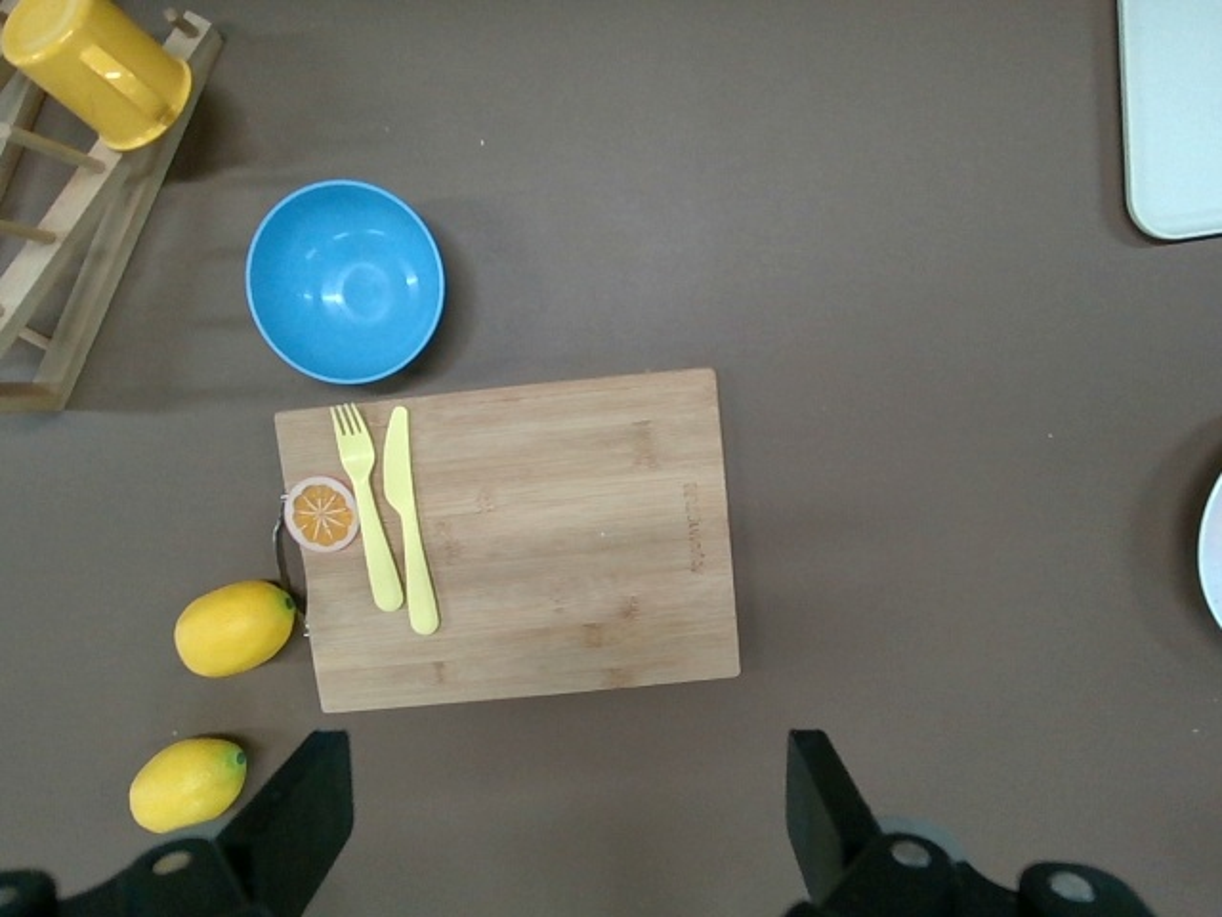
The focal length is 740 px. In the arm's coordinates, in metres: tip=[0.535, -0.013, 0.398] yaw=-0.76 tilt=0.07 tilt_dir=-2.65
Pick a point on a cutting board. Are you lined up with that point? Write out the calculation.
Cutting board: at (556, 554)
Where the gripper would land: (615, 468)
Gap right in the picture ≈ -0.047 m
Gap up in the picture ≈ -0.065 m
Picture right, in the arm's axes = (cos(yaw), sin(yaw)) = (cos(-0.76), sin(-0.76)) = (0.725, -0.689)
Picture up, in the arm's axes = (-sin(yaw), cos(yaw)) = (0.689, 0.725)
Move = gap right * picture right + gap up * picture up = -0.047 * (0.725, -0.689) + (-0.065) * (0.689, 0.725) = (-0.079, -0.015) m
Target = tip + move = (0.535, -0.013) + (-0.079, -0.015) = (0.456, -0.028) m
Distance to move = sqrt((-0.079)^2 + (-0.015)^2) = 0.080 m
Lined up (within 0.02 m)? 0.080 >= 0.02, so no
